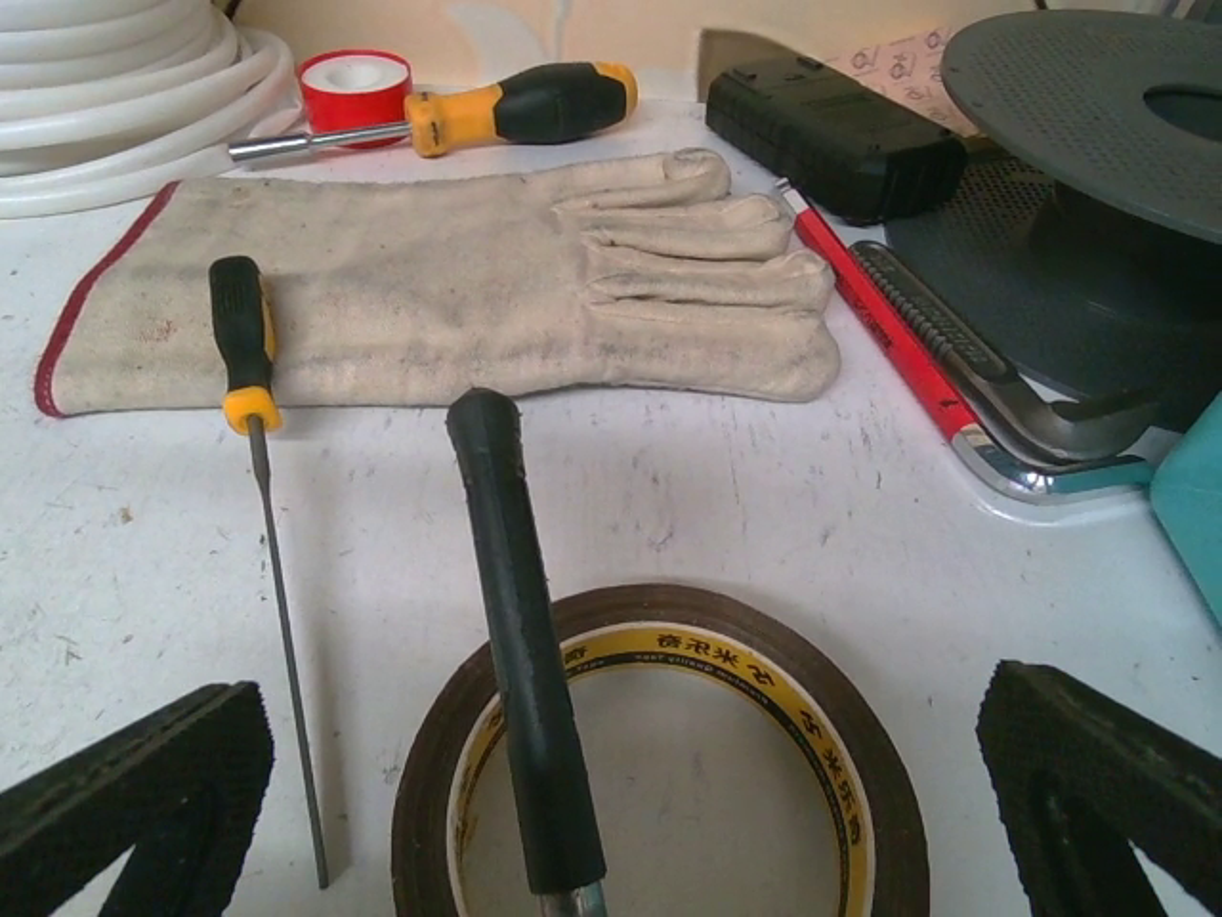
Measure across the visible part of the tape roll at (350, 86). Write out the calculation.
True span ≈ 4.8 cm
Opposite edges: (302, 95), (410, 81)
Span in pixels = √((410 − 302)² + (95 − 81)²) = 109 px
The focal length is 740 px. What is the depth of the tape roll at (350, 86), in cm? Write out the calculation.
Distance from the camera = focal length × true span ÷ span in pixels = 740 × 4.8 ÷ 109 = 32.6 cm
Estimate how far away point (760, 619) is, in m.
0.167
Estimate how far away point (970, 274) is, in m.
0.293
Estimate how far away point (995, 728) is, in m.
0.092
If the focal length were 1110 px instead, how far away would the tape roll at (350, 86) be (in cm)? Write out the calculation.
Distance from the camera = focal length × true span ÷ span in pixels = 1110 × 4.8 ÷ 109 = 48.9 cm
